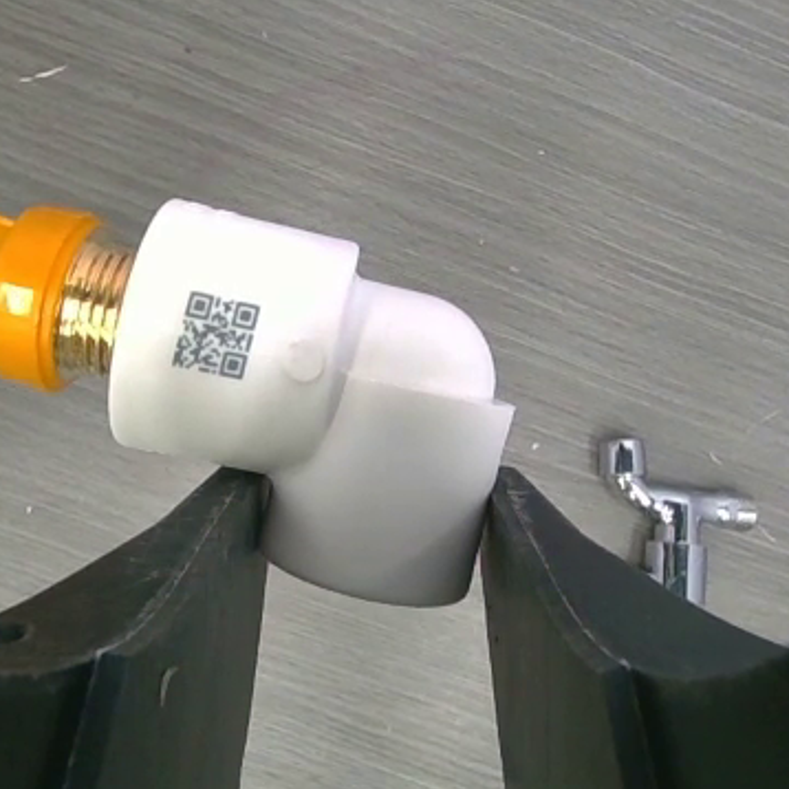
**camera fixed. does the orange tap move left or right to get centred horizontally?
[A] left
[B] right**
[B] right

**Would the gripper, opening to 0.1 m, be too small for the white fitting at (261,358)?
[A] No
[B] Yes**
[A] No

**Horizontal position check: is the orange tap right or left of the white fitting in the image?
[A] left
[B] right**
[A] left

